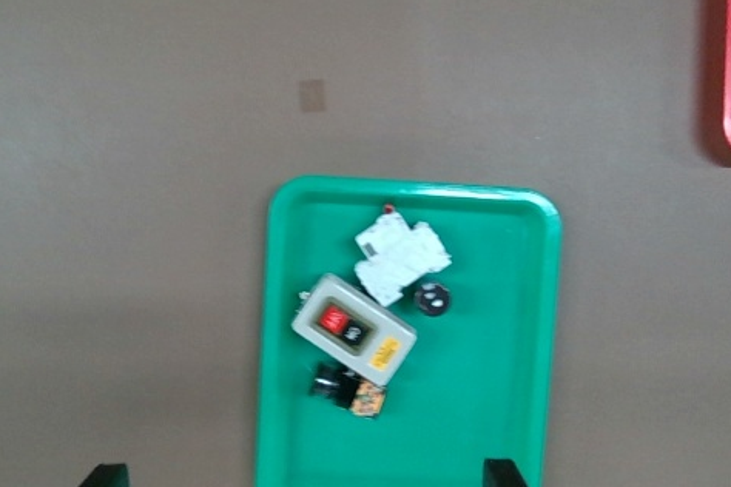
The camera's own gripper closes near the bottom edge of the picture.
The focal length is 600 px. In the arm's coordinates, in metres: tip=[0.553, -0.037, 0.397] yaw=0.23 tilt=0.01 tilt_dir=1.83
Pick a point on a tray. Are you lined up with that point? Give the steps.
Tray: at (395, 475)
Going straight down, the gripper lands at: (336, 286)
Offset right in the picture ~ 0.052 m
Offset up in the picture ~ -0.193 m
Picture right, in the arm's axes = (cos(yaw), sin(yaw)) = (cos(0.23), sin(0.23)) = (0.974, 0.228)
Picture up, in the arm's axes = (-sin(yaw), cos(yaw)) = (-0.228, 0.974)
Move = offset right * picture right + offset up * picture up = 0.052 * (0.974, 0.228) + (-0.193) * (-0.228, 0.974) = (0.095, -0.176) m
New position = tip + move = (0.553, -0.037) + (0.095, -0.176) = (0.648, -0.213) m
Length of the move = sqrt(0.095**2 + (-0.176)**2) = 0.200 m
Lined up (within 0.02 m)? 0.200 >= 0.02, so no
